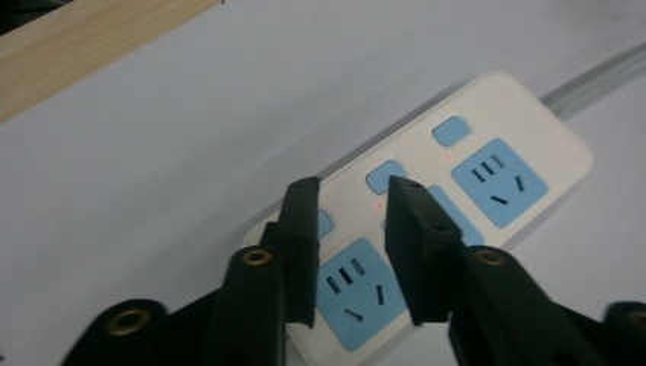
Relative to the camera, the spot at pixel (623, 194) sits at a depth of 0.186 m.
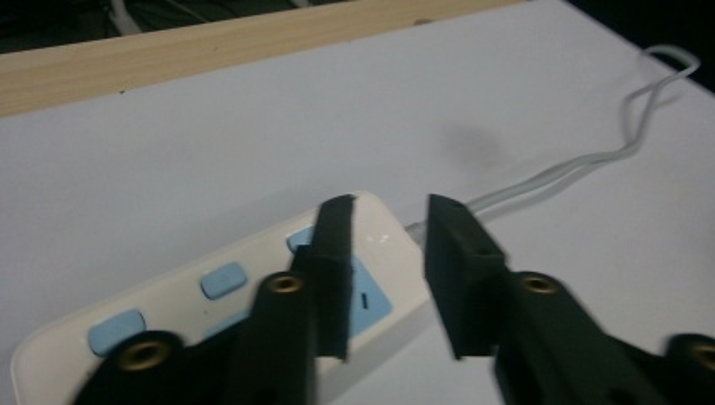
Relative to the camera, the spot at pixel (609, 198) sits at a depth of 0.295 m.
